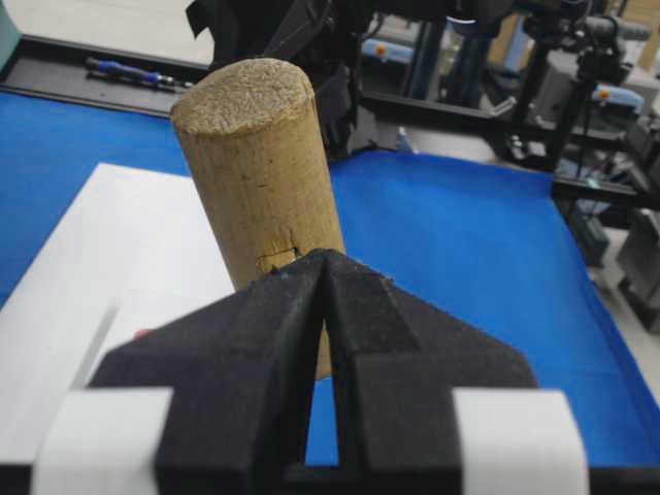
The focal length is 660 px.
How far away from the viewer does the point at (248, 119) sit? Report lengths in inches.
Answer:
6.8 in
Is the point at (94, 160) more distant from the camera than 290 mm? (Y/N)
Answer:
Y
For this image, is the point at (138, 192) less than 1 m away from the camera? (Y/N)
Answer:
Y
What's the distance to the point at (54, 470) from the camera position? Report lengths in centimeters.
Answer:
7.7 cm
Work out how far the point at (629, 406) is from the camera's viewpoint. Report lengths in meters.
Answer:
0.498 m
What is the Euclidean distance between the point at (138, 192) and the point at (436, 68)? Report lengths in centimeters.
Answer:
149.3 cm
